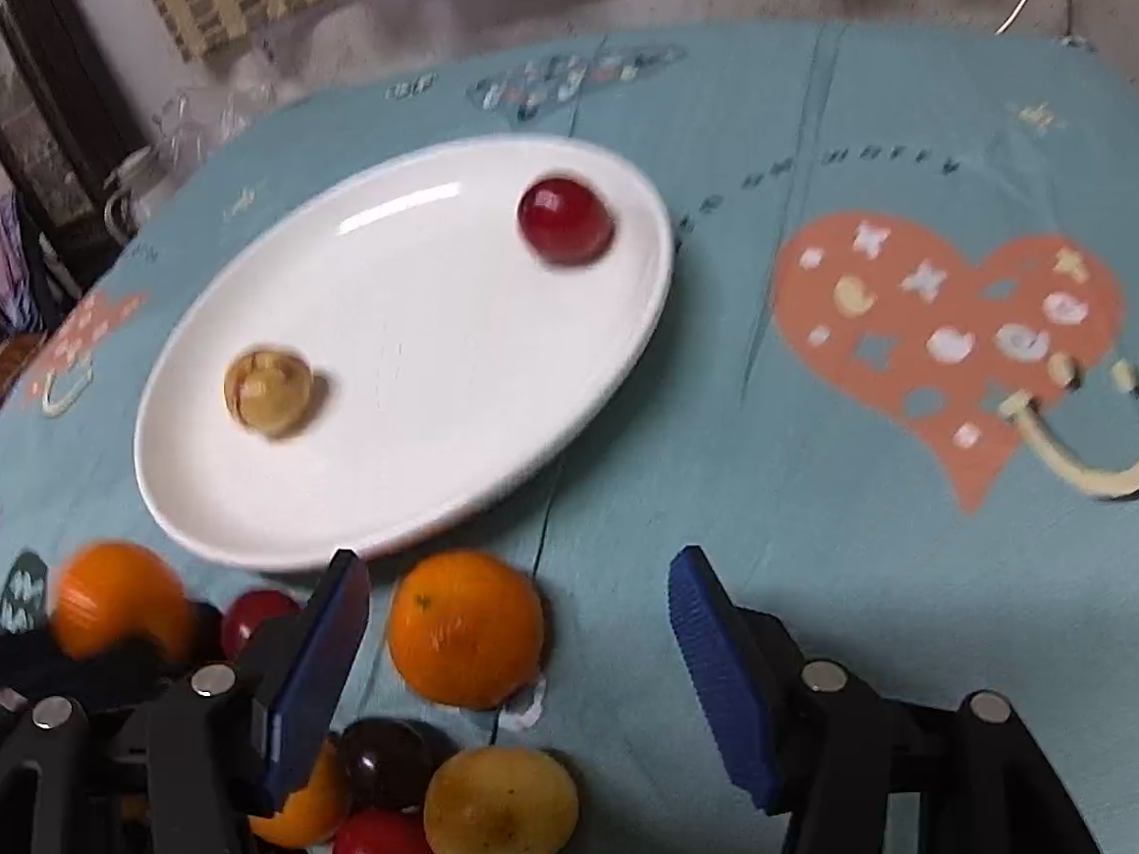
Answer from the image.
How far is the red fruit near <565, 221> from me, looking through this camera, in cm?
Around 24.1 centimeters
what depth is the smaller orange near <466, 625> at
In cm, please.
Around 14.4 centimeters
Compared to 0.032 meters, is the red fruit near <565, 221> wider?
Yes
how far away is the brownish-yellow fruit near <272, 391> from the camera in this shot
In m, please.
Around 0.232 meters
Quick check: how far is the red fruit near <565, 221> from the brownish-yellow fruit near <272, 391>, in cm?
Around 13.9 centimeters
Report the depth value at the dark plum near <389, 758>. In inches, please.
Around 5.2 inches
